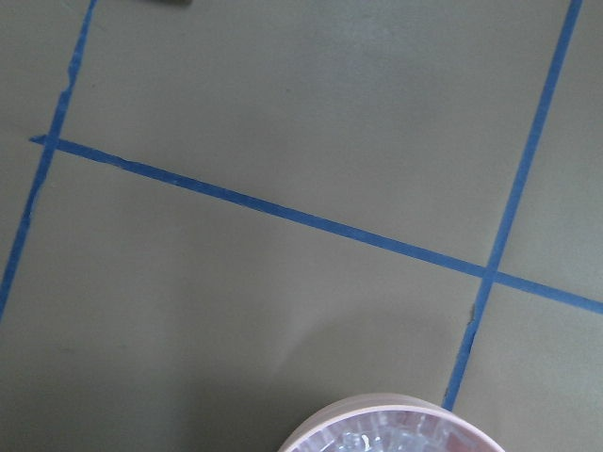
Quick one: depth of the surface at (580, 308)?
Maybe 0.386 meters.
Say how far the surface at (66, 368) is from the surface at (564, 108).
About 0.497 meters apart.
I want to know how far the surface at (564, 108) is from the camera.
Estimated at 0.384 meters.
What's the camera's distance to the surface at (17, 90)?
About 0.381 meters from the camera.
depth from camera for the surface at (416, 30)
Roughly 0.383 meters from the viewpoint.
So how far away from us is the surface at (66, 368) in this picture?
Roughly 0.384 meters from the viewpoint.
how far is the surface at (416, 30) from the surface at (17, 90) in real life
It's about 0.355 meters.
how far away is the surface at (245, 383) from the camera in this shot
It's about 0.385 meters away.
